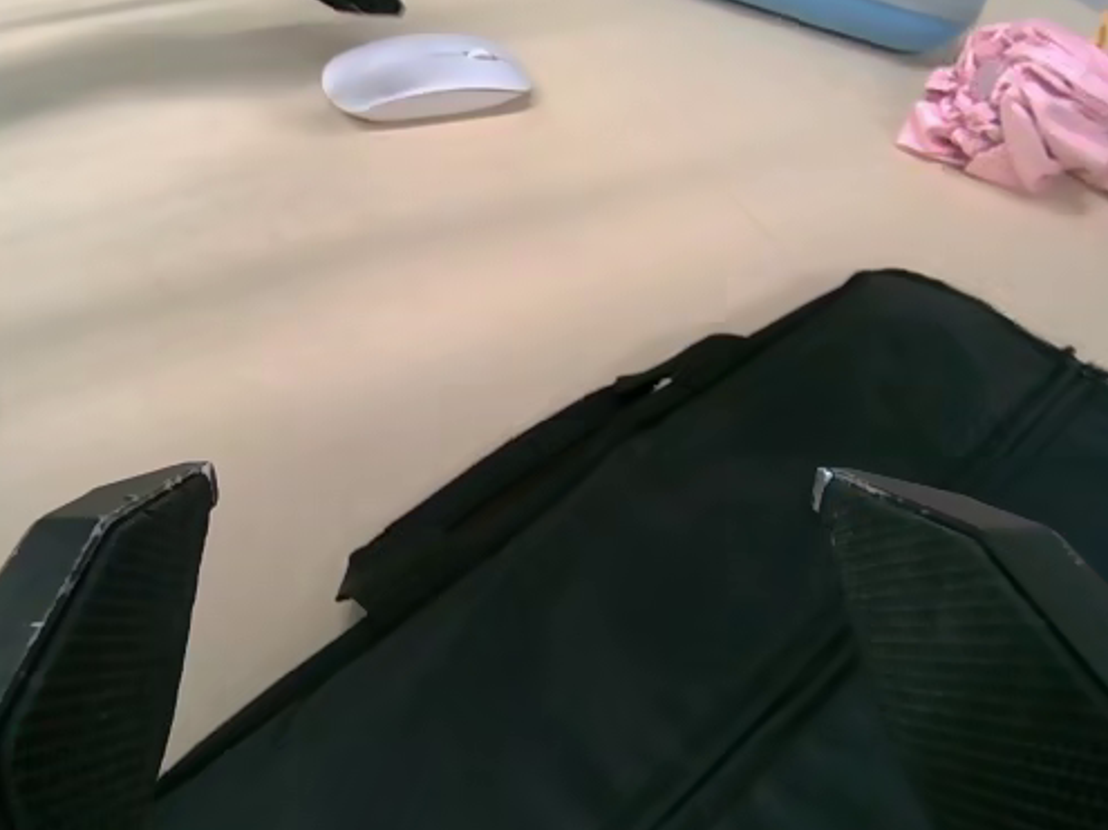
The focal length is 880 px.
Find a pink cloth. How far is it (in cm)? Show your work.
Pixel: (1035, 106)
Endpoints: (1024, 188), (1057, 28)
Size in the image = sqrt((1057 - 1024)^2 + (188 - 28)^2) = 163 px
Actual size ≈ 7.7 cm
Depth = focal length * actual size / size in the image = 880 * 7.7 / 163 = 41.6 cm
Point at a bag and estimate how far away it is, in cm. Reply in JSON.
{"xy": [592, 734], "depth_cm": 21.9}
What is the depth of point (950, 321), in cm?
31.9
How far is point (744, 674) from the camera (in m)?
0.229
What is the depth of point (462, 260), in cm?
35.8
